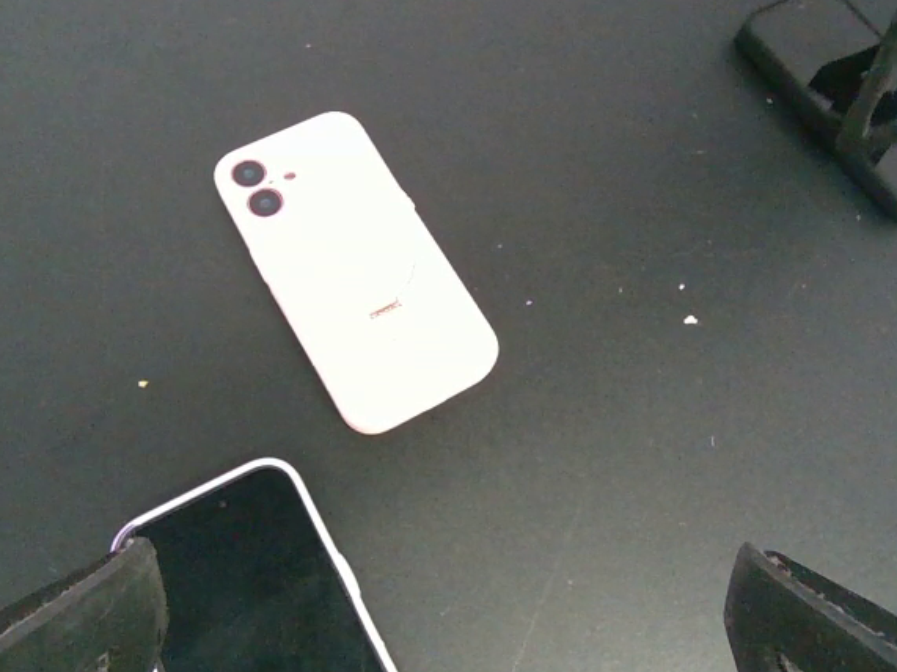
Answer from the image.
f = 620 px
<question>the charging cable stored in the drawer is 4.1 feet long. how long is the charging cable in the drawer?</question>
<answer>it's 4.1 feet long.</answer>
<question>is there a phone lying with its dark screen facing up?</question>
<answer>yes, there's one at the lower left with its dark screen showing.</answer>
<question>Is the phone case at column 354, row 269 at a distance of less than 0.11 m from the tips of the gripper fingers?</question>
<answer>no</answer>
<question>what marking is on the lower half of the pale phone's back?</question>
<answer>there's a small reddish-brown mark that looks like a bit of print, with a faint curved line near it.</answer>
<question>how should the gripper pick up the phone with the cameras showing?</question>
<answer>grip it gently by its two long edges and keep the fingers off the camera lenses.</answer>
